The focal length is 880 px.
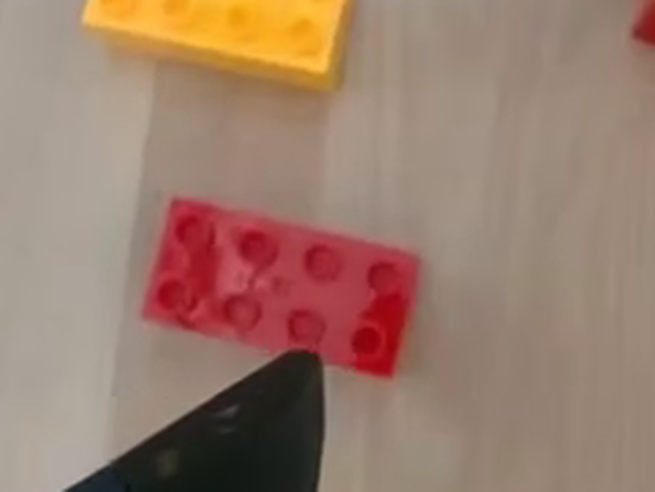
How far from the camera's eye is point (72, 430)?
0.240 metres

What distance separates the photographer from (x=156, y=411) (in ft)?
0.782

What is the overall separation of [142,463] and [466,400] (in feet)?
0.538

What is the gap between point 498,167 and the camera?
0.237 metres

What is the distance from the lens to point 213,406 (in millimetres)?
90

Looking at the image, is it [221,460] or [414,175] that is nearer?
[221,460]

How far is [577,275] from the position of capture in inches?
9.13

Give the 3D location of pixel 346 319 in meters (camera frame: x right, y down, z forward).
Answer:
(0.005, 0.018, 0.219)

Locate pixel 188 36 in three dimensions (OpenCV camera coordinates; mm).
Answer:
(-34, -53, 229)

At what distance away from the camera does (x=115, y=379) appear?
24.0 cm

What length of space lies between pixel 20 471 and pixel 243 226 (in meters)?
0.087

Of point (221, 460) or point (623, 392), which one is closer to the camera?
point (221, 460)

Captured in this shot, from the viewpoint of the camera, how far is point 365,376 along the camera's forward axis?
0.234 meters

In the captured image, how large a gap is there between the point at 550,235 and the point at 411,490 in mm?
77

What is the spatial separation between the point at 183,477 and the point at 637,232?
0.612 ft

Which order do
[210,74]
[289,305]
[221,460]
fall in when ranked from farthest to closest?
[210,74], [289,305], [221,460]

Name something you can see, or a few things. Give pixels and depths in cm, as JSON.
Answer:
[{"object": "red block", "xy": [281, 284], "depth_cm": 22.1}]

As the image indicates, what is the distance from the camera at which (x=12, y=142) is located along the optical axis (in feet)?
0.822
